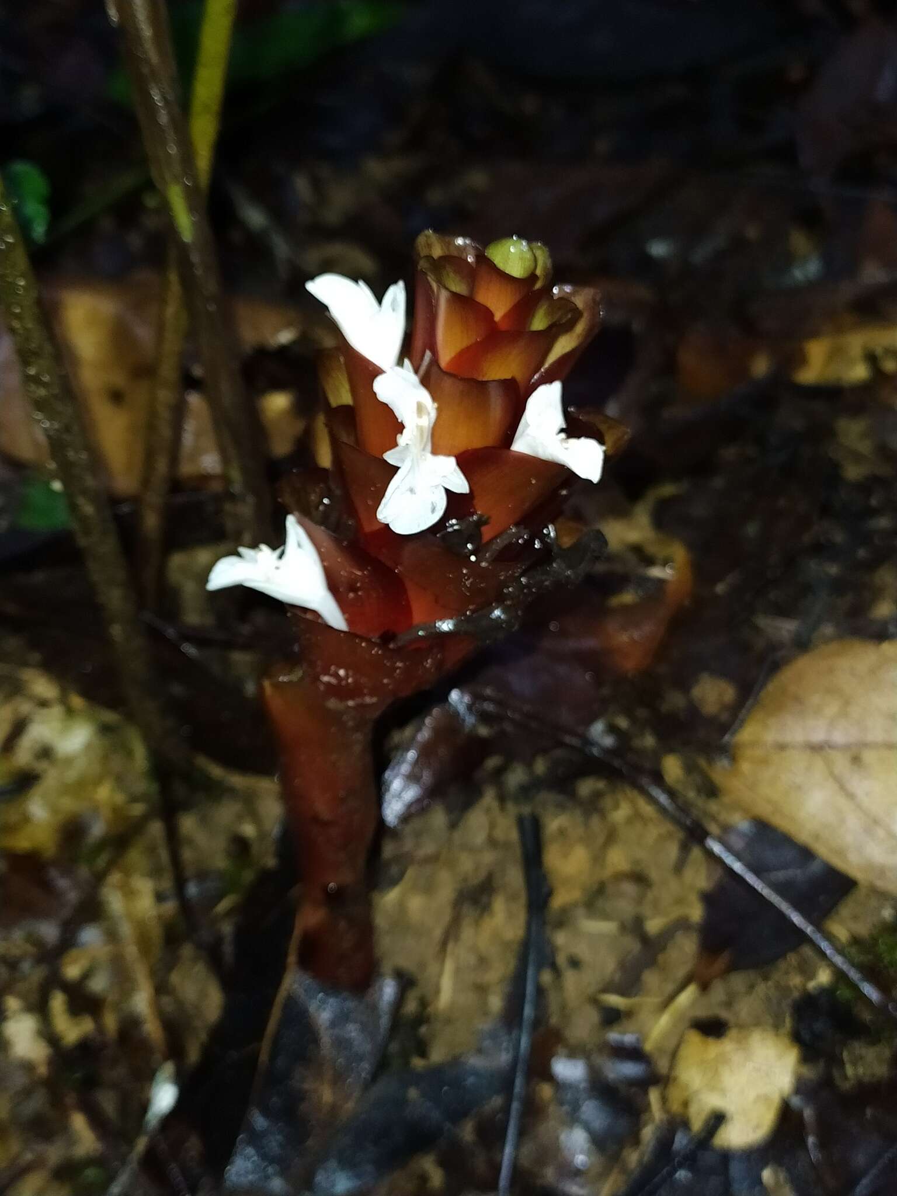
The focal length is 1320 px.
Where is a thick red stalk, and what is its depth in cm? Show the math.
Position in the image: (335, 783)
Endpoints: (331, 984), (342, 633)
Apparent size = √((342 − 331)² + (984 − 633)²) = 351 px
Physical size ≈ 7.1 cm
Depth = focal length × physical size / apparent size = 1320 × 7.1 / 351 = 26.7 cm
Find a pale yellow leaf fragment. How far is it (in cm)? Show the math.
Position in the image: (733, 1082)
Endpoints: (664, 1101), (796, 1066)
Apparent size = √((796 − 664)² + (1101 − 1066)²) = 137 px
Physical size ≈ 2.8 cm
Depth = focal length × physical size / apparent size = 1320 × 2.8 / 137 = 27.0 cm
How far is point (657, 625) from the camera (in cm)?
30.3
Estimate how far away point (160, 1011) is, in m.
0.282
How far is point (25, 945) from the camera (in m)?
0.286
